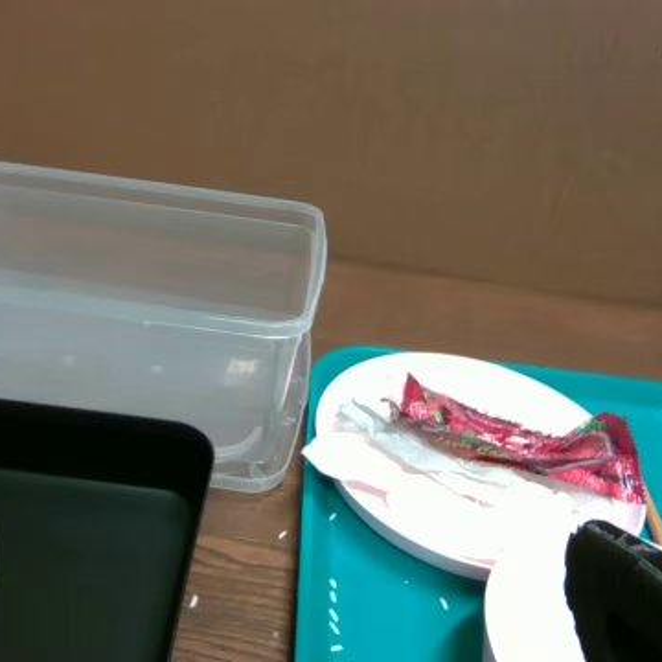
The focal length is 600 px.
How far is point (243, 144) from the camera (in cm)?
58.1
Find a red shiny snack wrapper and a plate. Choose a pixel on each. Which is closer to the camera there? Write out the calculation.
Red shiny snack wrapper: at (587, 458), depth ≈ 30.6 cm
Plate: at (490, 387), depth ≈ 41.3 cm
Comparison: 30.6 < 41.3
Answer: red shiny snack wrapper
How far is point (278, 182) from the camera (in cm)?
59.6
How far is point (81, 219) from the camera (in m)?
0.447
